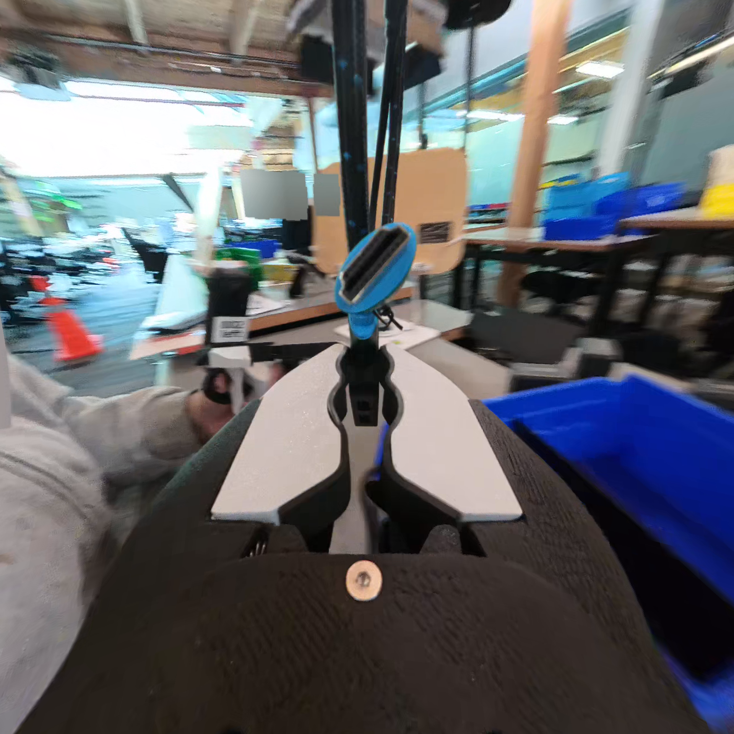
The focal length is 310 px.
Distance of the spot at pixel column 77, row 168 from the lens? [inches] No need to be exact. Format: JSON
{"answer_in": 185}
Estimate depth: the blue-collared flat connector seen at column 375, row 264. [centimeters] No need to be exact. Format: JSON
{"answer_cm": 9}
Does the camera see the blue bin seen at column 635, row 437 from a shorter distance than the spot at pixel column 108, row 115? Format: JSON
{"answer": true}
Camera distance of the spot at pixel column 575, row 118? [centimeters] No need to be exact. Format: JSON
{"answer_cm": 337}
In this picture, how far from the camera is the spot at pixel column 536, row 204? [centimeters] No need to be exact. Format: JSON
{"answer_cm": 265}
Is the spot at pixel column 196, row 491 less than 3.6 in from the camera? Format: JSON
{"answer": true}
